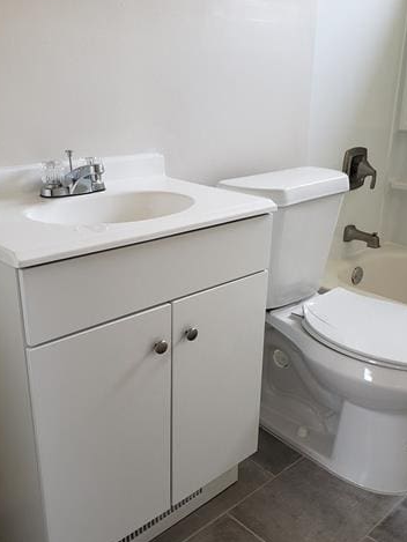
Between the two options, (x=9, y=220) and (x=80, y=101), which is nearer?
(x=9, y=220)

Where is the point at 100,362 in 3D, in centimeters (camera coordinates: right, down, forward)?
(-19, 17, 95)

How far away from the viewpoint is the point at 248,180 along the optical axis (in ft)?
4.89

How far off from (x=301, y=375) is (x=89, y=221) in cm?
84

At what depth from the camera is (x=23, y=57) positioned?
1136 millimetres

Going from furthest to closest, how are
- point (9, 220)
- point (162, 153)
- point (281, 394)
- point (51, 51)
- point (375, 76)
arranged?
point (375, 76)
point (281, 394)
point (162, 153)
point (51, 51)
point (9, 220)

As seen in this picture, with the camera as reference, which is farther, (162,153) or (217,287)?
(162,153)

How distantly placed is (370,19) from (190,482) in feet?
5.61

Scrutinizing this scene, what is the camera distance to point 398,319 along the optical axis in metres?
1.45

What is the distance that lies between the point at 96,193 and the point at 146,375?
1.51ft

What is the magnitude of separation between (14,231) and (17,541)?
27.6 inches

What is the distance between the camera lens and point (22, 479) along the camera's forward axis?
101cm

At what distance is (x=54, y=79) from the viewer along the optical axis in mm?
1193

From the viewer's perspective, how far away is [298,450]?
1623mm

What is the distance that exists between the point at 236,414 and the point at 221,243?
1.55ft

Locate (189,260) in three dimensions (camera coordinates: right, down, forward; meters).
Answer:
(-0.03, -0.02, 1.04)

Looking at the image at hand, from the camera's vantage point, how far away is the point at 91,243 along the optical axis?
2.84 ft

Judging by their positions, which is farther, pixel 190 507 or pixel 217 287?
pixel 190 507

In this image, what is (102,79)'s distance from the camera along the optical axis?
1271mm

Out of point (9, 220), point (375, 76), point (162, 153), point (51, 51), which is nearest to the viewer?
point (9, 220)

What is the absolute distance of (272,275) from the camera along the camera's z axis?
1472mm

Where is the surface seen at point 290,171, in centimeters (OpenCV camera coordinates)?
(27, -31, 160)

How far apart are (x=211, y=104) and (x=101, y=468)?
3.39 feet
